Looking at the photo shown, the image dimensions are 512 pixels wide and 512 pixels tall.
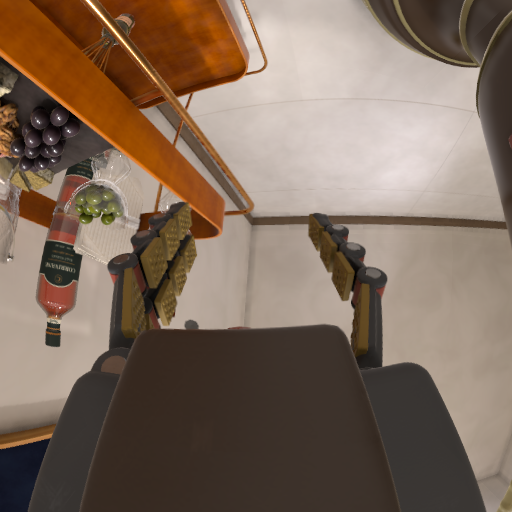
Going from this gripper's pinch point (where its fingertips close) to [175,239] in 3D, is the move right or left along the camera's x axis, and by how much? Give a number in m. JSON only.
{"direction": "left", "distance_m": 0.044}

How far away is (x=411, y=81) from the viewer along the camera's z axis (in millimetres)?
661

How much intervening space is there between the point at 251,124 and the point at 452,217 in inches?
74.62

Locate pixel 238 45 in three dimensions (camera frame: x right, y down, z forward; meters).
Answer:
(-0.039, -0.467, 0.417)

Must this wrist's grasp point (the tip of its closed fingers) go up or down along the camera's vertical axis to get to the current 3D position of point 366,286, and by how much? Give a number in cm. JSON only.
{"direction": "down", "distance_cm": 2.7}

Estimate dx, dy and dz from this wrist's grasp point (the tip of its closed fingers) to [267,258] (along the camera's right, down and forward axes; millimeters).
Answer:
(100, 35, 1934)

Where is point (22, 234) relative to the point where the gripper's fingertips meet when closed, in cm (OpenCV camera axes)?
(-53.6, -3.6, 23.0)

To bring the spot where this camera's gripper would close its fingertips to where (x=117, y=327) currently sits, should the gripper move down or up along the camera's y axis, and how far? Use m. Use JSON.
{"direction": "down", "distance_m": 0.036}

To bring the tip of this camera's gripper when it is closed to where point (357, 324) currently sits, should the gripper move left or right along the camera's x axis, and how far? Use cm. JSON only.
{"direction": "right", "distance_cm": 4.2}

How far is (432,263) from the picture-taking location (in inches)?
67.65

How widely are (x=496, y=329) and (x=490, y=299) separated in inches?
11.08

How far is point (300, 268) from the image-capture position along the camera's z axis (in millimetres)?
2009

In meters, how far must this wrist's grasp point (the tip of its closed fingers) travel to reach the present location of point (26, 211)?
0.489

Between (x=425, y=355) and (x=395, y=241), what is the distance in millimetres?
975

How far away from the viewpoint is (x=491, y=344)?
4.537 ft

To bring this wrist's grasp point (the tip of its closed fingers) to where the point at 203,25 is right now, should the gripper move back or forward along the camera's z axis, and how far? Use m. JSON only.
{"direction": "forward", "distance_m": 0.212}

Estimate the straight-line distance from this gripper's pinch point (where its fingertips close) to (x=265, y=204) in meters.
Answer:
1.816

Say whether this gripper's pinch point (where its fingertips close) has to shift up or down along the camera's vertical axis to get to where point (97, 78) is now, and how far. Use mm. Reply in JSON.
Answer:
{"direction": "up", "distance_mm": 125}

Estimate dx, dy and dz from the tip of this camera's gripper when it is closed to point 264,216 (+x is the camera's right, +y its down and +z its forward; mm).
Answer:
(78, -334, 2016)

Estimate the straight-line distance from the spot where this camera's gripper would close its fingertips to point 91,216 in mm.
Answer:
202
